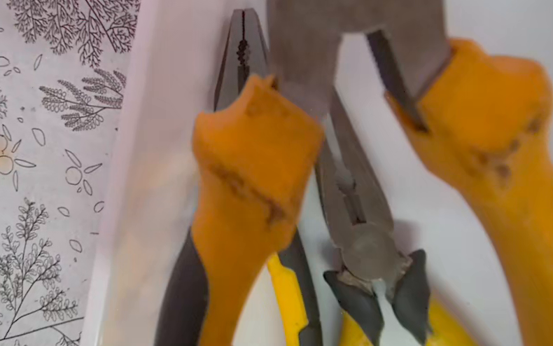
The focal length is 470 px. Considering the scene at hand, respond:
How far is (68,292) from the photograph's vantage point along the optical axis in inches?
8.17

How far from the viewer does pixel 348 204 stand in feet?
0.560

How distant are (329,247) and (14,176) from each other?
0.143 m

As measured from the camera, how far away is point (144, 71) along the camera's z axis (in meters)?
0.134

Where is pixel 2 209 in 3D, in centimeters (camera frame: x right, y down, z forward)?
(-12.9, 1.6, 20.7)

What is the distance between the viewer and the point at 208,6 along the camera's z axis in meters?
0.160

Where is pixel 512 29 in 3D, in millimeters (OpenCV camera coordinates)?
(77, -46, 167)

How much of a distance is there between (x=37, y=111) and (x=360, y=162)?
14.1cm

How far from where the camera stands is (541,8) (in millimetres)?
165

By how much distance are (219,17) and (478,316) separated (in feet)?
0.439

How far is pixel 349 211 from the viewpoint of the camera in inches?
6.72

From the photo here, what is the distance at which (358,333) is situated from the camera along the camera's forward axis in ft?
0.577

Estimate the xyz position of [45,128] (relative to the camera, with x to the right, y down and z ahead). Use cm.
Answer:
(-10.5, -1.8, 19.9)

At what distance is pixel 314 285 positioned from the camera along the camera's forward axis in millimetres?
190

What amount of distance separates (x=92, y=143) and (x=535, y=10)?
0.173m

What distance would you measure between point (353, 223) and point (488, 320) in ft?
0.186

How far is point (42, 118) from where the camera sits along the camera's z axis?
19.9 cm
